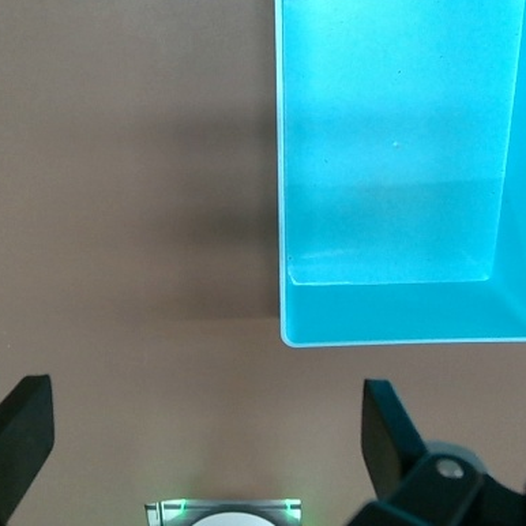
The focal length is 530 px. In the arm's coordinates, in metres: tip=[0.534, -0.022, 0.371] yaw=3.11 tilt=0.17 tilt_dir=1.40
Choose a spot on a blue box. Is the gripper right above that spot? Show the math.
Blue box: at (436, 75)
Where the gripper would land: (240, 155)
Error right in the picture ≈ 0.188 m
Error up in the picture ≈ 0.075 m
Picture right, in the arm's axes = (cos(yaw), sin(yaw)) = (cos(3.11), sin(3.11)) = (-1.000, 0.032)
Picture up, in the arm's axes = (-sin(yaw), cos(yaw)) = (-0.032, -1.000)
Move = error right · picture right + error up · picture up = 0.188 · (-1.000, 0.032) + 0.075 · (-0.032, -1.000) = (-0.190, -0.069) m
New position = tip + move = (0.534, -0.022) + (-0.190, -0.069) = (0.344, -0.091) m
Distance to move = √((-0.190)² + (-0.069)²) = 0.202 m
Lined up (within 0.02 m)? 0.202 ≥ 0.02, so no
